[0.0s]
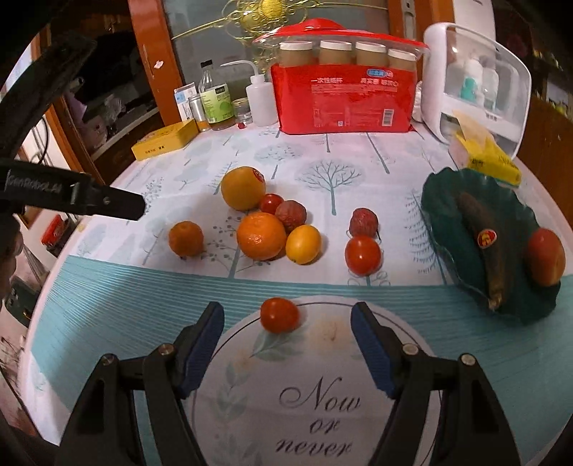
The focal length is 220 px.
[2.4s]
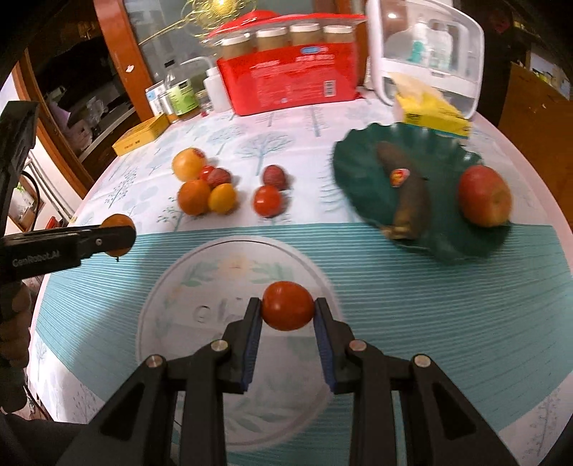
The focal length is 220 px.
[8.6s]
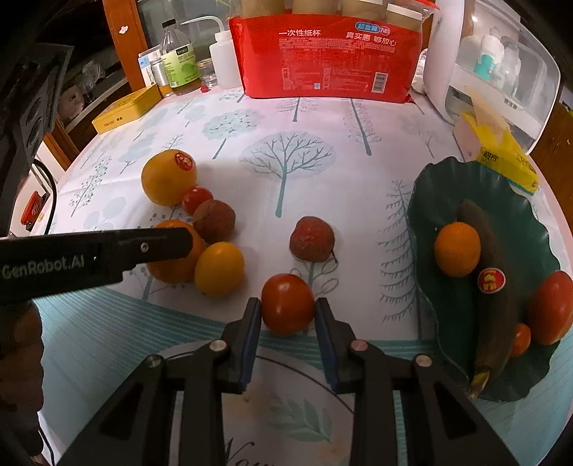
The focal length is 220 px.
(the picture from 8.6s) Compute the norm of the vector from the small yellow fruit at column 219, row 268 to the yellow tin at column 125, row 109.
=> Straight-line distance, the small yellow fruit at column 219, row 268 to the yellow tin at column 125, row 109: 18.9 in.
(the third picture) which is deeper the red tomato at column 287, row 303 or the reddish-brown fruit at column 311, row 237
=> Of the red tomato at column 287, row 303 and the reddish-brown fruit at column 311, row 237, the one sitting further away is the reddish-brown fruit.
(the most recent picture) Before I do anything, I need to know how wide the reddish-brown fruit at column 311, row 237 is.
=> The span of the reddish-brown fruit at column 311, row 237 from edge to edge is 1.2 in.
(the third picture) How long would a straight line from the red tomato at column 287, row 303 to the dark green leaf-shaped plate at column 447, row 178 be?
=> Between the red tomato at column 287, row 303 and the dark green leaf-shaped plate at column 447, row 178, the distance is 7.6 in.
